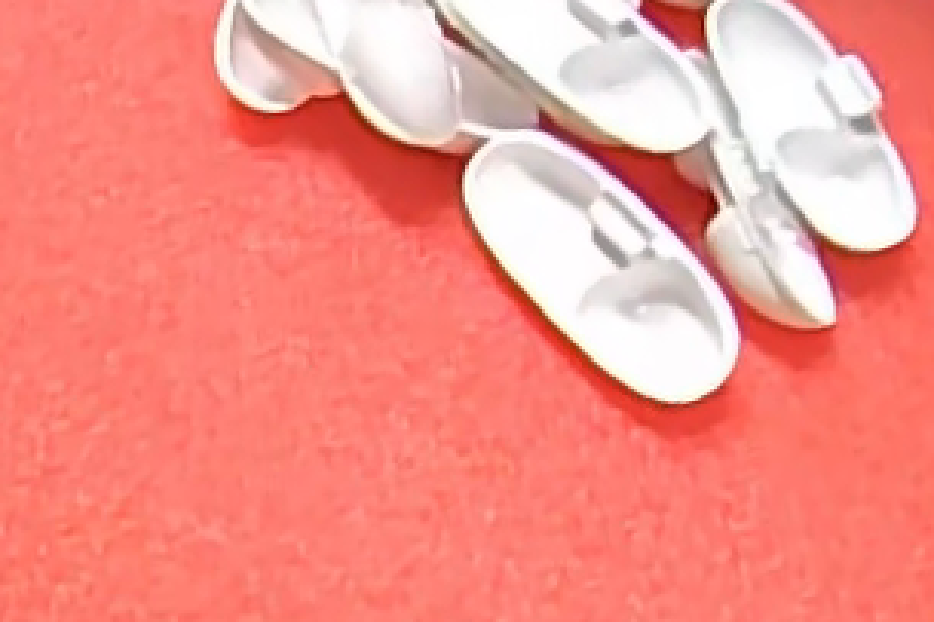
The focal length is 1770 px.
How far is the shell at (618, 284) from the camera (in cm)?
30.7
